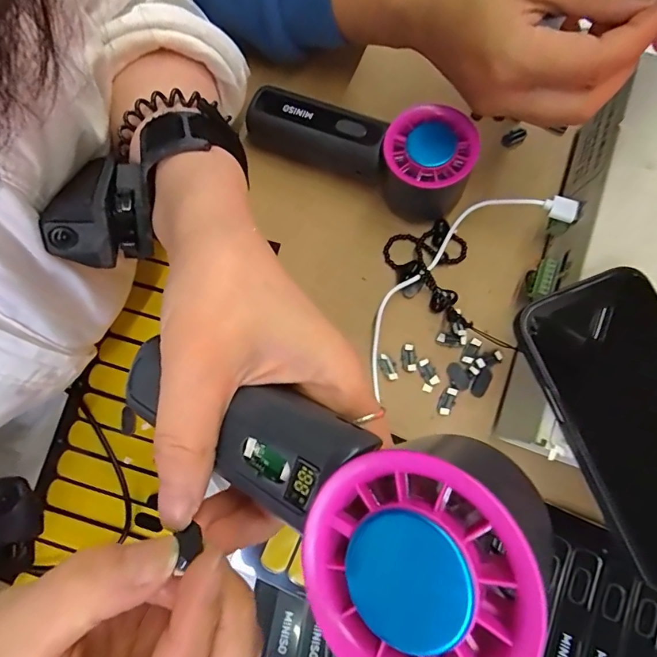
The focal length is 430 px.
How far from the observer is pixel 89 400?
29.0 cm

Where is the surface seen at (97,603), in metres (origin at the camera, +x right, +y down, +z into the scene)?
(-0.063, 0.075, 0.119)

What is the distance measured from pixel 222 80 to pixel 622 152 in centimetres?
24.4

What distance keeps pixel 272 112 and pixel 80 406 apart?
235 mm

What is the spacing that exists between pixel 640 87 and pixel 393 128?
15.6cm

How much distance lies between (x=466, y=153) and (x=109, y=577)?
0.270 metres

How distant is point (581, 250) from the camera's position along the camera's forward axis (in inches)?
10.14

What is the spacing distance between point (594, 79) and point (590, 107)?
0.044 ft

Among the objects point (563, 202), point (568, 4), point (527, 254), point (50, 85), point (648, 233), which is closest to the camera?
point (50, 85)

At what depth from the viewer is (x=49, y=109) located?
165mm

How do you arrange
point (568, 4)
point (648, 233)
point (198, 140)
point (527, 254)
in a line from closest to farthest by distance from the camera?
1. point (198, 140)
2. point (568, 4)
3. point (648, 233)
4. point (527, 254)

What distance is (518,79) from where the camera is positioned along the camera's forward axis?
21.5cm

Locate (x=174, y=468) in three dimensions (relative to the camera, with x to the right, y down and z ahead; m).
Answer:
(-0.050, 0.045, 0.140)

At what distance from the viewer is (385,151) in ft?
0.882

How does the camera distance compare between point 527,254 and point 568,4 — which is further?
point 527,254

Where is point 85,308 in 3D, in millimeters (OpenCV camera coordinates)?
(-128, -10, 228)

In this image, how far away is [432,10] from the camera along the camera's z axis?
0.739 ft

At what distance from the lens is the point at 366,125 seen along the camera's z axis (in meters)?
0.283

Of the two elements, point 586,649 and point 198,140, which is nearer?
point 198,140

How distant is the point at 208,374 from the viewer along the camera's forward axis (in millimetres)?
140

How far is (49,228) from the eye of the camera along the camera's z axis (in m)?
0.188

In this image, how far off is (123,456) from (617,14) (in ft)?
1.206

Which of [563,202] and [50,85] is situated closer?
[50,85]
